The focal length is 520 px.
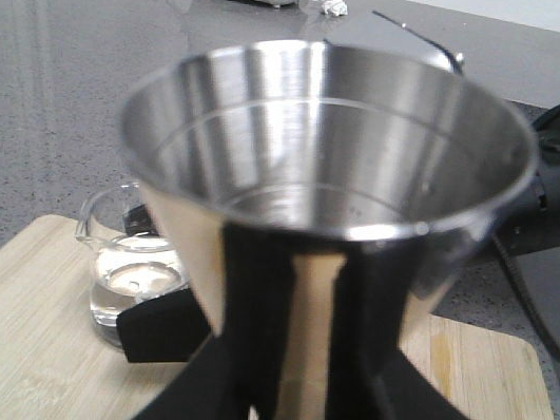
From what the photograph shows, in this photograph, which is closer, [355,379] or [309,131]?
[355,379]

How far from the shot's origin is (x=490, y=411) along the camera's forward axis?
0.232 m

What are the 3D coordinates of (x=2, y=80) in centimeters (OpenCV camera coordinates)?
(-25.0, -11.7, 47.9)

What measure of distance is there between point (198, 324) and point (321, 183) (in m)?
0.101

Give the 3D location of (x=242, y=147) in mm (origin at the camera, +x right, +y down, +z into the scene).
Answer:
(-8, -13, 107)

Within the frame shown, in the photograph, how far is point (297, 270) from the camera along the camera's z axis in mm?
56

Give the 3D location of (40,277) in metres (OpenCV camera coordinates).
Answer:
(-0.116, 0.032, 0.261)

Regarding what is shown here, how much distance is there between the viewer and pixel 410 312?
0.067 meters

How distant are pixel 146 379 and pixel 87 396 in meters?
0.023

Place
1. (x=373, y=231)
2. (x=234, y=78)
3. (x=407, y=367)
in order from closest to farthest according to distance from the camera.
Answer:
(x=373, y=231) → (x=407, y=367) → (x=234, y=78)

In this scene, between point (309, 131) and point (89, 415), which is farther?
point (89, 415)

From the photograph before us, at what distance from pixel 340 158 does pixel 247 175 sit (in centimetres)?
2.0

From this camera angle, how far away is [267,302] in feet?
0.201

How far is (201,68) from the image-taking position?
0.317 ft

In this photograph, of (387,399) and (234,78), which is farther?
(234,78)

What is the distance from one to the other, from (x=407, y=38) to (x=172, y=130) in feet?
0.355

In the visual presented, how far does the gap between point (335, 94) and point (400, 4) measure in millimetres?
1122

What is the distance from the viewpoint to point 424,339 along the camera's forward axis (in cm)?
26.3

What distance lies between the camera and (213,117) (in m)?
0.101

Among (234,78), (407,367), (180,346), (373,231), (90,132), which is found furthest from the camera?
(90,132)

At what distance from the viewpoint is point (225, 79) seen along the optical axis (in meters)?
0.100

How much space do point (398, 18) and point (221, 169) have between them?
995 millimetres

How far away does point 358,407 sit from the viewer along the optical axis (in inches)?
2.86
